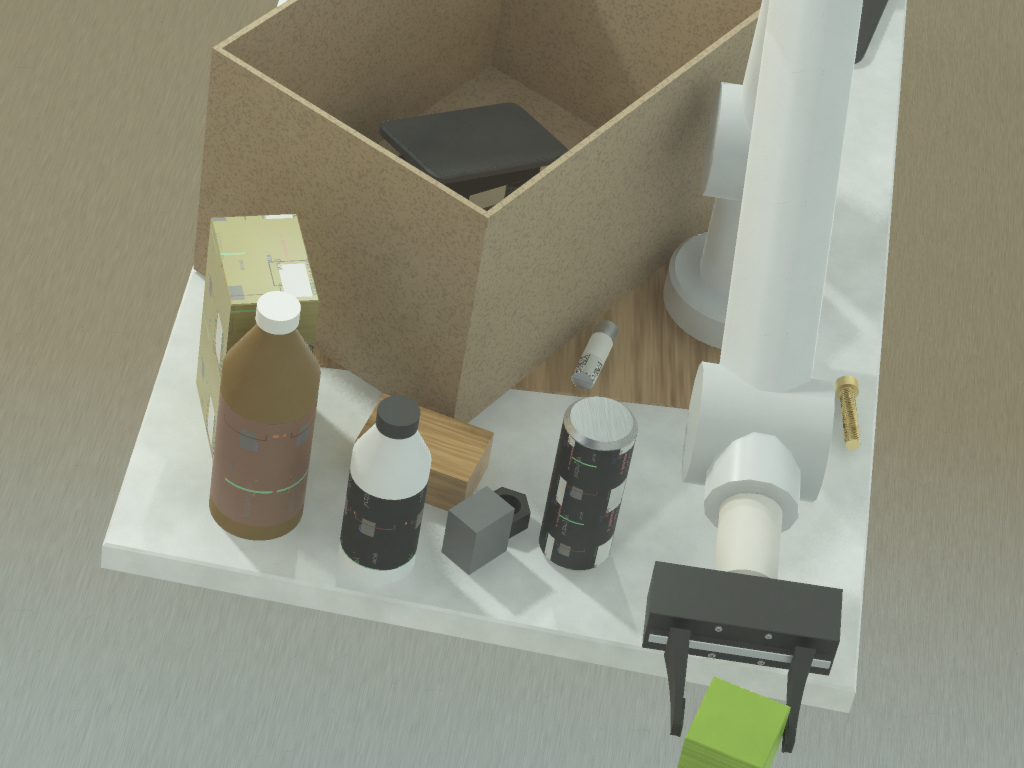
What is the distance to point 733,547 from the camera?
2.136 meters

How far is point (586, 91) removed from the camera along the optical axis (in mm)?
2617

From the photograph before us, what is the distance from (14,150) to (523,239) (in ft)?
5.872

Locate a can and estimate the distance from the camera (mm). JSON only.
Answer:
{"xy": [587, 483], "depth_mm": 2201}

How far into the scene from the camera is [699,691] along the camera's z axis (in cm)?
343.4

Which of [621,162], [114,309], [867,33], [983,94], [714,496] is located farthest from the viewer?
[983,94]

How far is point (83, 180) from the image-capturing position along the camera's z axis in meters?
3.905

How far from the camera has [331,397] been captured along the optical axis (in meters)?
2.365

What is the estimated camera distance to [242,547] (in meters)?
2.242

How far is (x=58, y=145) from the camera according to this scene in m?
3.946

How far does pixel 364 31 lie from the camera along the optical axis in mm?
2458

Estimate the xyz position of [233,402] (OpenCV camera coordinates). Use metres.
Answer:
(-0.194, 0.013, 2.166)

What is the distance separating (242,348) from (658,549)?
14.08 inches

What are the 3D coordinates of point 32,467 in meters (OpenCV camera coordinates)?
(-0.545, 0.095, 3.540)

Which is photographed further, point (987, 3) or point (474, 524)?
point (987, 3)

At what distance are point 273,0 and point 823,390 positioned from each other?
2154 millimetres

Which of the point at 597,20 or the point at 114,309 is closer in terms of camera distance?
the point at 597,20

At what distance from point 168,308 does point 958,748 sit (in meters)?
1.083

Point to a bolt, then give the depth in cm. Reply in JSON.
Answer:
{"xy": [849, 409], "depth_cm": 241.1}
